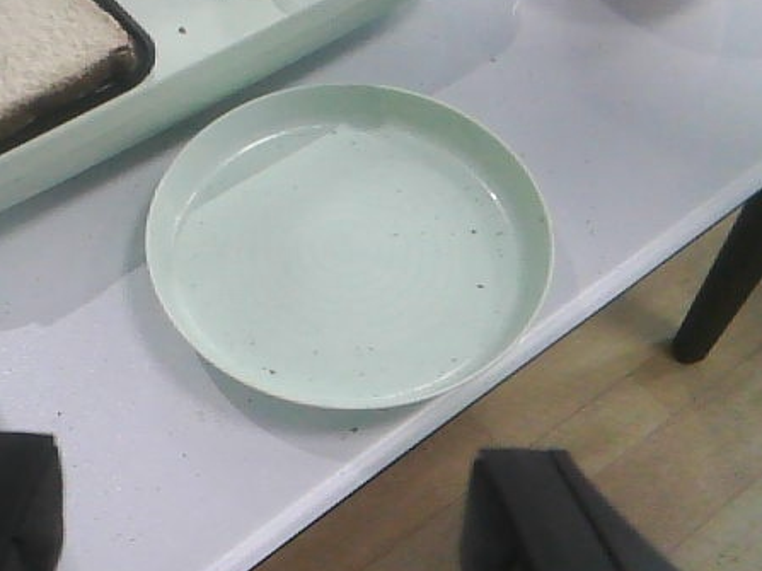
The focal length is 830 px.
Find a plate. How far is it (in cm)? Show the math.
Pixel: (348, 239)
Endpoints: (147, 247), (551, 247)
Size in pixels = 551 - 147 = 404 px
True size ≈ 18.3 cm
Depth = focal length · true size / size in pixels = 830 · 18.3 / 404 = 37.6 cm
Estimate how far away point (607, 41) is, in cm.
47.4
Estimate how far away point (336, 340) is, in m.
0.369
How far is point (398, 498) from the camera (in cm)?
113.8
